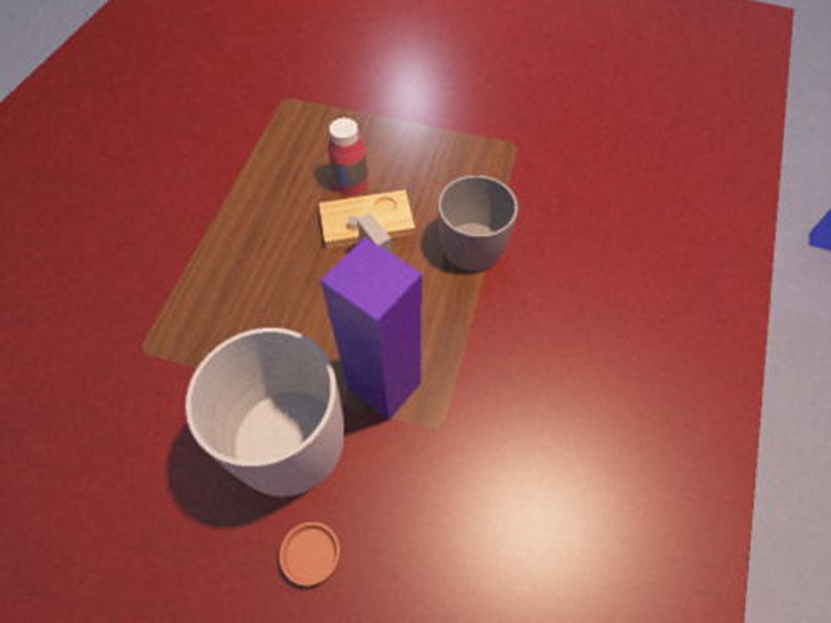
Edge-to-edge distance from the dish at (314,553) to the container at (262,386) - 1.1 inches
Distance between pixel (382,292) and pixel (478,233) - 11.7 inches
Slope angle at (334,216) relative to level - 0°
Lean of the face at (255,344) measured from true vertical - 1°
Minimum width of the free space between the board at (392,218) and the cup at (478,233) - 1.3 inches
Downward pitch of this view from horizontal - 60°
